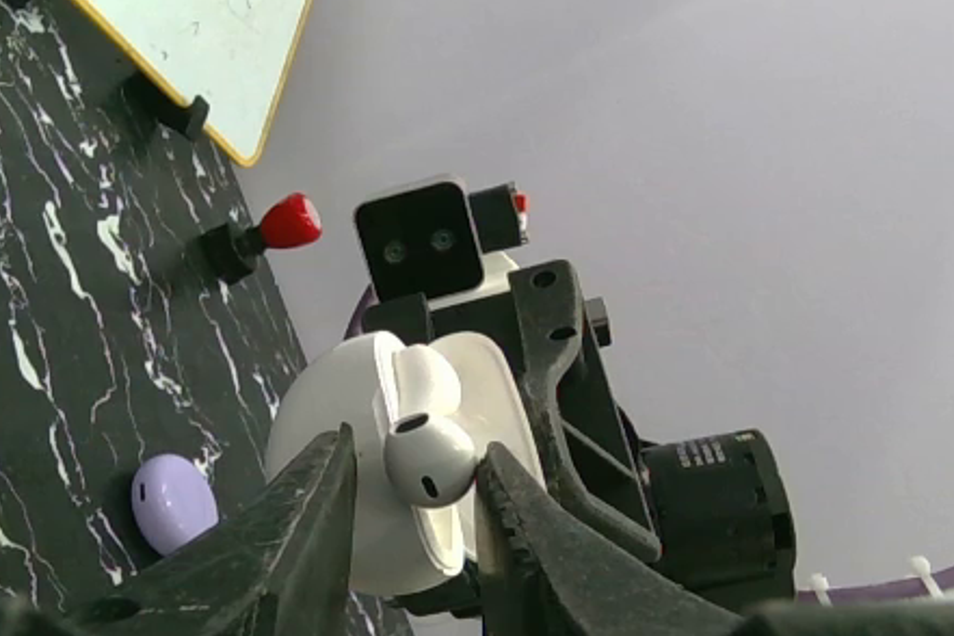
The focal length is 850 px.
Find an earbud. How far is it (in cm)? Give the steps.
Location: (427, 453)
Opposite edges: (431, 416), (431, 507)
Size in pixels = 507 − 416 = 91 px
True size ≈ 1.6 cm
Depth = focal length × true size / size in pixels = 850 × 1.6 / 91 = 14.9 cm
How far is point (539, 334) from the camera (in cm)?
24.8
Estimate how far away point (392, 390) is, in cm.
15.6
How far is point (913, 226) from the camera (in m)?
0.619
